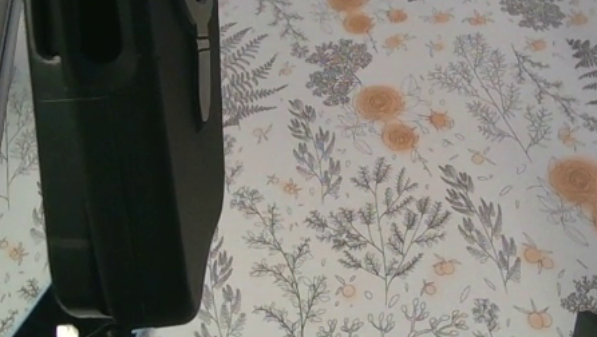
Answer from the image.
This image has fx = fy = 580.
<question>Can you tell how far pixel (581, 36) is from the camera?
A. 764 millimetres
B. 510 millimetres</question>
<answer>B</answer>
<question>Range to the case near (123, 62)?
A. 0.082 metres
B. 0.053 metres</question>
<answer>A</answer>
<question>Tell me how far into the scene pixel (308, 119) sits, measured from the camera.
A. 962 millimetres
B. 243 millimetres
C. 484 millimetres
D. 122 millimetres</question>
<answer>C</answer>
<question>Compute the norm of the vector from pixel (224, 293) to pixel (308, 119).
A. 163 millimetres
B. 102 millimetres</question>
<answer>A</answer>
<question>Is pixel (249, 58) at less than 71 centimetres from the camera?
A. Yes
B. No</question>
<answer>A</answer>
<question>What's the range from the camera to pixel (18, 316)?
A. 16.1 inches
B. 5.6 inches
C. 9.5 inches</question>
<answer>A</answer>
